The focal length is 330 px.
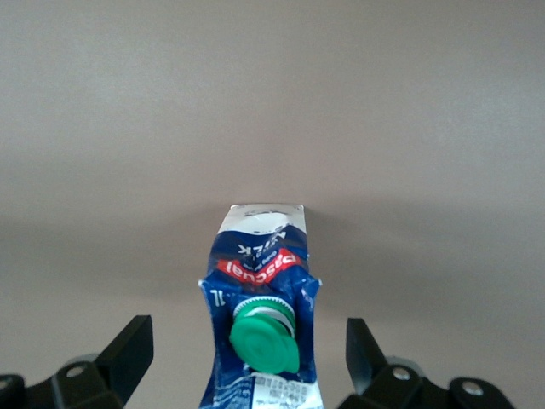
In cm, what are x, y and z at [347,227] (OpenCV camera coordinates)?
(7.7, 2.2, 34.6)

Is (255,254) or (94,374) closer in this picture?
(94,374)

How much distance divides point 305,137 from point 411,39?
134mm

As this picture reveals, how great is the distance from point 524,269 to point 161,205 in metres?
0.394

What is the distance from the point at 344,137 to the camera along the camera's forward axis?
1.072 feet

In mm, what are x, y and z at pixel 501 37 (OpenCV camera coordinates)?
(212, -157, 304)

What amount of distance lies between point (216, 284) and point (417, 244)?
0.258 meters

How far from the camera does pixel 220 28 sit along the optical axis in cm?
30.8

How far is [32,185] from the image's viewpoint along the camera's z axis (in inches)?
13.54

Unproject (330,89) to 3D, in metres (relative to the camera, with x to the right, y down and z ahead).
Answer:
(0.054, -0.112, 0.318)

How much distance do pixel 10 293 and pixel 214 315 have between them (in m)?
0.344

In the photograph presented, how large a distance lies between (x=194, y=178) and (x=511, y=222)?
1.091ft

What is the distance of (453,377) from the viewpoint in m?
0.380

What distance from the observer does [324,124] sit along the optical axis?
0.325 m

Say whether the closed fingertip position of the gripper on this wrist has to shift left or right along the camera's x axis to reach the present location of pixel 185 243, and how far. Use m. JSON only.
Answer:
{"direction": "left", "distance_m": 0.085}

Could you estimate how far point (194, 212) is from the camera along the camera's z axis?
0.346 meters

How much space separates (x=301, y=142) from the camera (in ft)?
1.078

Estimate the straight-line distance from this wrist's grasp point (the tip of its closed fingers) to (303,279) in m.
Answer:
0.034

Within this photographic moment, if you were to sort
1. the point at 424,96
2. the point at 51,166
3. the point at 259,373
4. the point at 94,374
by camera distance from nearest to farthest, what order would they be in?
the point at 94,374 < the point at 259,373 < the point at 424,96 < the point at 51,166

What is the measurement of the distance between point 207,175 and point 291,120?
102mm

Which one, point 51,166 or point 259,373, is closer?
point 259,373

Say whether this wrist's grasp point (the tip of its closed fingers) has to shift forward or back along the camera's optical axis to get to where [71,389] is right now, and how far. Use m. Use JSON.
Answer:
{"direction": "back", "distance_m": 0.066}

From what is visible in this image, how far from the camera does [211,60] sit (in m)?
0.314

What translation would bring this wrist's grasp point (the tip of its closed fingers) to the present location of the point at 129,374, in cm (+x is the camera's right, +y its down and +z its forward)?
(-4.5, 0.5, -3.9)

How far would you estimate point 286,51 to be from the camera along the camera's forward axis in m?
0.311

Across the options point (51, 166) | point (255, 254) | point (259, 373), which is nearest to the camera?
point (259, 373)

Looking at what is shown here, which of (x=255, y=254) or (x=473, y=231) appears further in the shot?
(x=473, y=231)
